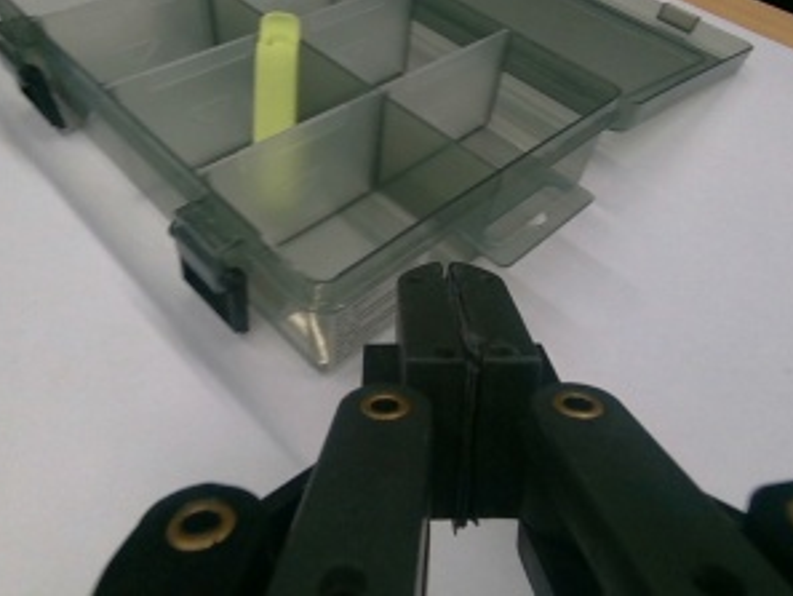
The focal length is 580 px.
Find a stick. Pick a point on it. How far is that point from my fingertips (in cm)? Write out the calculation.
Where the fingertips would meet: at (439, 320), depth ≈ 11.2 cm
Stick: at (276, 73), depth ≈ 18.3 cm
Ahead = object depth - fingertip depth = 18.3 - 11.2 = 7.1 cm
Right of the fingertips ≈ -4.6 cm
Down from the fingertips ≈ -7.3 cm
Distance = √(ahead² + right² + down²) = √(7.1² + (-4.6)² + (-7.3)²) = 11.2 cm
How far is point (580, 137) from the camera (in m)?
0.181
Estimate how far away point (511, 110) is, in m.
0.226
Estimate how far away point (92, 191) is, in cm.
19.8
